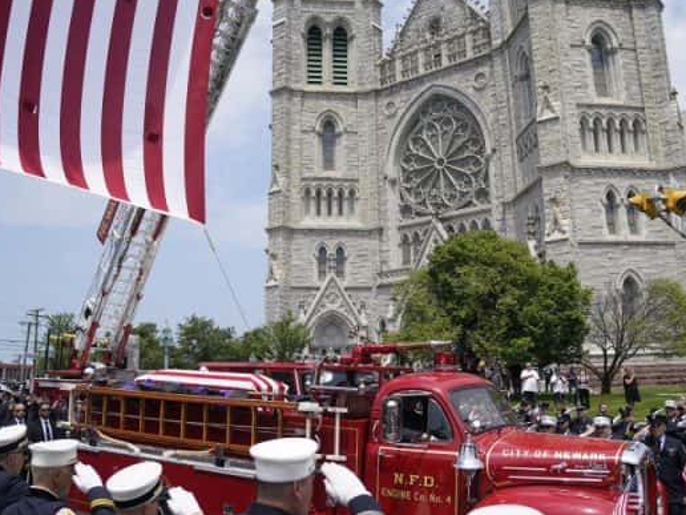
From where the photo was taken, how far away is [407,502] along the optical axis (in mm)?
6588

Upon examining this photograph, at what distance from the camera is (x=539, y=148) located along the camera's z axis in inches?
1316

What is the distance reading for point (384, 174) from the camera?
4469 centimetres

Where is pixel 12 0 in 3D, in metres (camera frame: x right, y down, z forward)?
(-3.90, -3.04, 7.73)

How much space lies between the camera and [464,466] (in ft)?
19.1

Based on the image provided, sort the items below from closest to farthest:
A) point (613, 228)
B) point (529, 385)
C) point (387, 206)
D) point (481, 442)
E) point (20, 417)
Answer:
point (481, 442)
point (20, 417)
point (529, 385)
point (613, 228)
point (387, 206)

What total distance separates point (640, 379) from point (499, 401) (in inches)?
1051

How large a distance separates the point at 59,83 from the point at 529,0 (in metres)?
31.6

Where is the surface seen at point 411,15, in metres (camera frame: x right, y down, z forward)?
(5.07, -17.84, 47.05)

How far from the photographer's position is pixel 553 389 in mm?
29289

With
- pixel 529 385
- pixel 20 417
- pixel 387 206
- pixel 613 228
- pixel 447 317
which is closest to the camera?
pixel 20 417

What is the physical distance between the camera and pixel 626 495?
5.73 meters

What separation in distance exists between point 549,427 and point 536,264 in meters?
17.4

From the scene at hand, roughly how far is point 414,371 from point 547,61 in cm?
2964

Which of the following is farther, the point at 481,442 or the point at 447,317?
the point at 447,317

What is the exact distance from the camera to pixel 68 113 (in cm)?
803

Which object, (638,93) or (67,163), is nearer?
(67,163)

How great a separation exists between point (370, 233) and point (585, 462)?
3841cm

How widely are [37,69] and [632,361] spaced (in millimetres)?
29719

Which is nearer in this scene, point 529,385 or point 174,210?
point 174,210

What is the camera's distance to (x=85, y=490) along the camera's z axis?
405cm

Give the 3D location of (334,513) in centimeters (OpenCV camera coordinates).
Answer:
(-9, 272, 697)

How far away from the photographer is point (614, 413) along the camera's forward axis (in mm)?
21576
